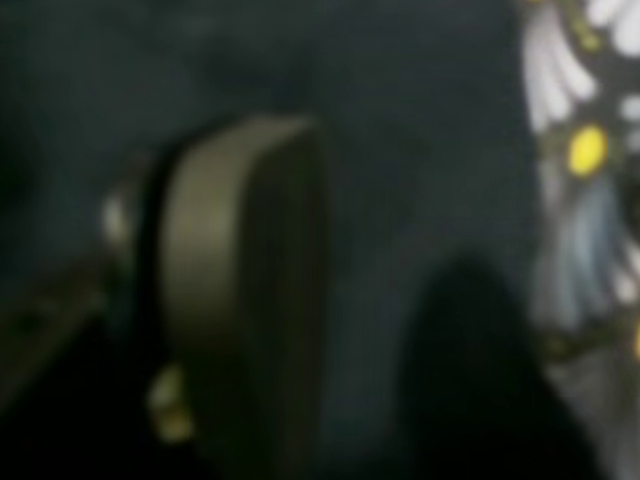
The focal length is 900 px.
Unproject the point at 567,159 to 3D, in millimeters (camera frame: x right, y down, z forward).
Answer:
(31, -10, 108)

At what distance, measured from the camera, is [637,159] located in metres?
0.103

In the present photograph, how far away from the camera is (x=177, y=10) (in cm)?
15.0

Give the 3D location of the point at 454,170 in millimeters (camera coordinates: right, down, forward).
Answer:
(18, -9, 120)

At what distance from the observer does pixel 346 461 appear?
124 mm

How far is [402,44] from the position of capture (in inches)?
4.86

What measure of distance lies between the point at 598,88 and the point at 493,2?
0.019m

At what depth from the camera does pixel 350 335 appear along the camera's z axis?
0.123 metres

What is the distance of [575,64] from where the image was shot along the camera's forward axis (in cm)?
10.7

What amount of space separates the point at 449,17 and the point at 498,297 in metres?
0.038

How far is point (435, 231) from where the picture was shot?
0.121 meters

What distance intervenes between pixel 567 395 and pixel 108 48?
93mm

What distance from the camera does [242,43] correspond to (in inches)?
5.59

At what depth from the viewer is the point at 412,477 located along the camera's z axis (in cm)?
12.1

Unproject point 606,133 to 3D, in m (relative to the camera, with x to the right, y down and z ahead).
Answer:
(0.035, -0.013, 0.105)
